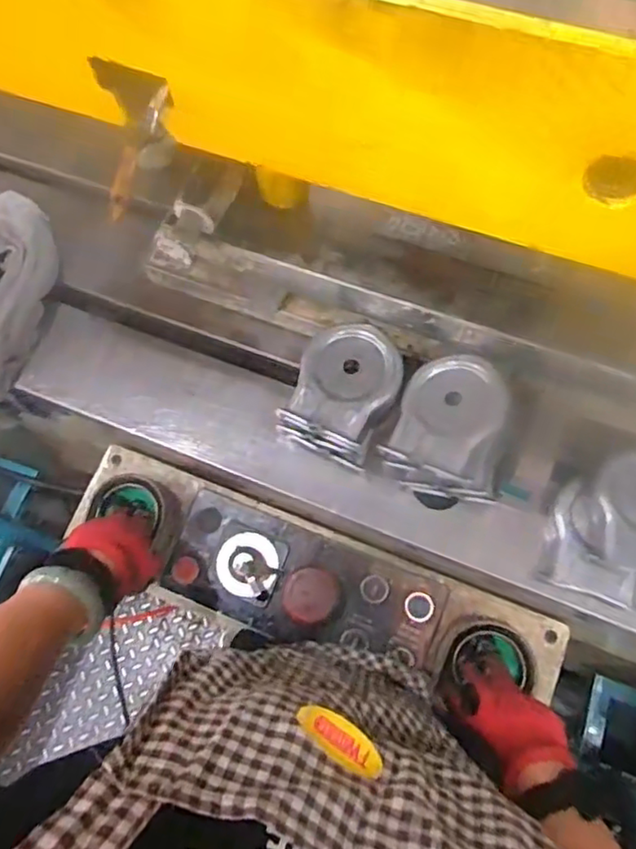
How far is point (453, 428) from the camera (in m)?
0.563
